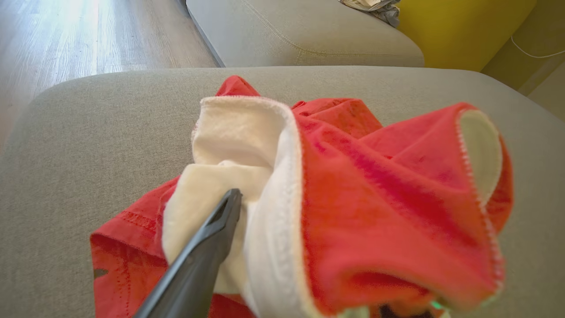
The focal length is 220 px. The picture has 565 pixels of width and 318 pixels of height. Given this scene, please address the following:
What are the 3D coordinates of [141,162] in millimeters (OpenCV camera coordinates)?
(-113, 3, 176)

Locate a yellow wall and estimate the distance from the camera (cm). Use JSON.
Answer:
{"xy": [463, 30], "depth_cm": 60.8}

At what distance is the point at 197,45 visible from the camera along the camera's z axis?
1.08 metres

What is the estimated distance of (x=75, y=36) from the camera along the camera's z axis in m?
0.93

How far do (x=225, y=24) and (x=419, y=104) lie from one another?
66.5 centimetres

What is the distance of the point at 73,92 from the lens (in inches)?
9.09

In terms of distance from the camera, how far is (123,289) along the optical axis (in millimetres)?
118

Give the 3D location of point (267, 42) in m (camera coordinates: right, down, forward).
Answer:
(-0.036, -0.285, 0.535)

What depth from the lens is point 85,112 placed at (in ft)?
0.69

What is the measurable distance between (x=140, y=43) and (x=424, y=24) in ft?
3.78

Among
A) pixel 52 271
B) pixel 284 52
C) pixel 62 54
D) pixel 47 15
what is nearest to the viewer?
pixel 52 271

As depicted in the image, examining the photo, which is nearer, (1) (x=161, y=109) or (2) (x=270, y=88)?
(1) (x=161, y=109)

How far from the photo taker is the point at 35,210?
14.7cm

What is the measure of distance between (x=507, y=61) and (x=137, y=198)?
111.2cm

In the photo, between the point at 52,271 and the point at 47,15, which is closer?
the point at 52,271

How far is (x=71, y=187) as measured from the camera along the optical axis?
15.7 centimetres

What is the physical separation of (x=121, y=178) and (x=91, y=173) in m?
0.02

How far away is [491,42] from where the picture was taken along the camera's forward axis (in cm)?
65.1
